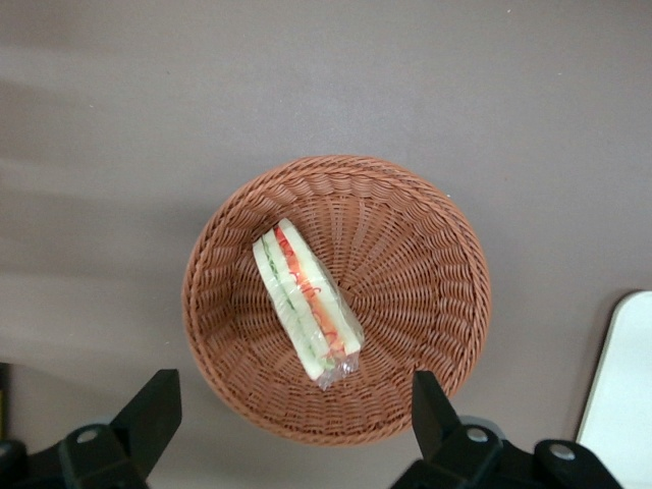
How far off is the basket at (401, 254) from the hand's fingertips in m? Leave out the unit.
0.262
